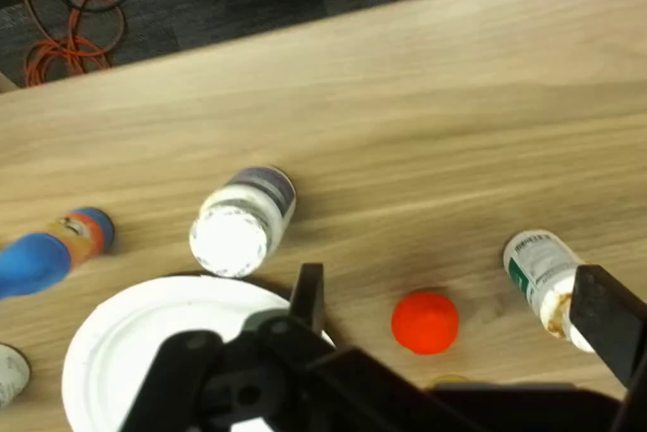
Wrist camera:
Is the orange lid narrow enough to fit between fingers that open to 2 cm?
No.
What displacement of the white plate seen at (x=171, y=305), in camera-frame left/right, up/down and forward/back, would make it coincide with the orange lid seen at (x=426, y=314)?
Right 17.3 cm, down 0.1 cm, back 2.8 cm.
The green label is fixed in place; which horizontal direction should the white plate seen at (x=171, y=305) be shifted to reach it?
Right.
